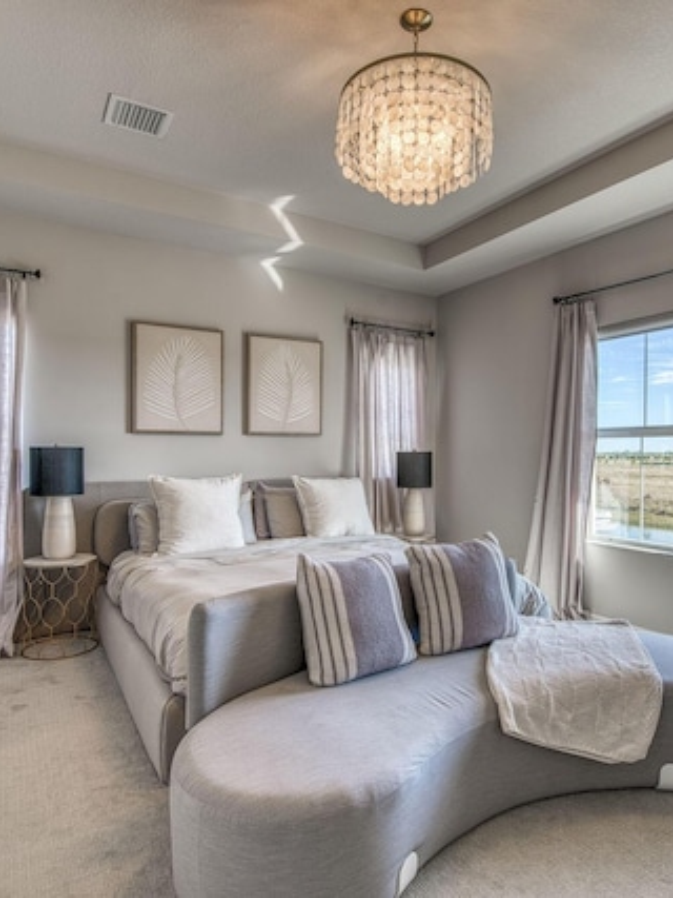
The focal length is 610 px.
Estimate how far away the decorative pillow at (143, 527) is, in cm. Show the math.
Endpoints: (140, 500), (145, 554)
Real size ≈ 32.4 cm
Apparent size = √((145 − 140)² + (554 − 500)²) = 54 px
Distance = focal length × real size / apparent size = 610 × 32.4 / 54 = 366.0 cm
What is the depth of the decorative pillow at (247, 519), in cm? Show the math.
Endpoints: (244, 488), (250, 543)
Real size ≈ 36.5 cm
Apparent size = √((250 − 244)² + (543 − 488)²) = 55 px
Distance = focal length × real size / apparent size = 610 × 36.5 / 55 = 404.8 cm
